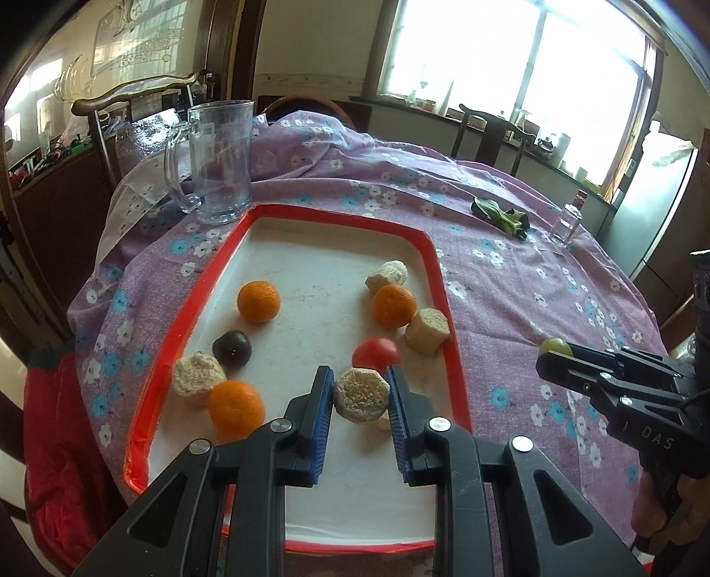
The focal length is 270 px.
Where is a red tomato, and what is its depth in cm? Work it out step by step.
Position in the image: (376, 353)
Edges: (356, 349), (401, 361)
Size in pixels = √((401 − 356)² + (361 − 349)²) = 47 px
Real size ≈ 3.3 cm
Distance from the camera = focal length × real size ÷ size in pixels = 270 × 3.3 ÷ 47 = 19.0 cm
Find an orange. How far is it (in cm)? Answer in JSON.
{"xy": [235, 405], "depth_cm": 13.4}
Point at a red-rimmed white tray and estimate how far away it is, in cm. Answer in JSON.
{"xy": [319, 257], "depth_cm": 28.0}
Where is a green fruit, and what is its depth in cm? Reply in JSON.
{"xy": [558, 345], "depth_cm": 14.6}
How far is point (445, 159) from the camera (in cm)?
79.5
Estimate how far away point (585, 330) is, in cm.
29.6
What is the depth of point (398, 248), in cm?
31.1
